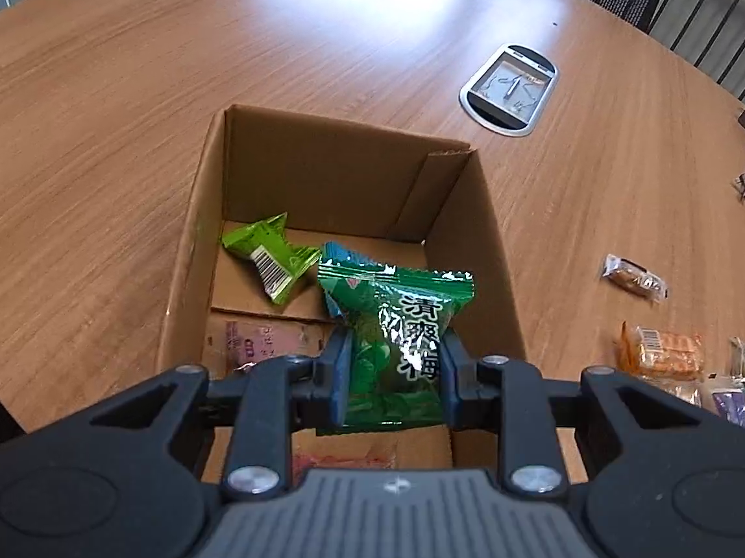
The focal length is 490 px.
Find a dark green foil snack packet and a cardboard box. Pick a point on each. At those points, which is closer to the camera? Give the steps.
Dark green foil snack packet: pixel (398, 312), depth ≈ 14.8 cm
Cardboard box: pixel (402, 197), depth ≈ 32.2 cm
Compare the depths: 14.8 < 32.2
Closer: dark green foil snack packet
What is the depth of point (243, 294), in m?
0.289
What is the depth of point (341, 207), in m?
0.324
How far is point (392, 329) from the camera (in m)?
0.144
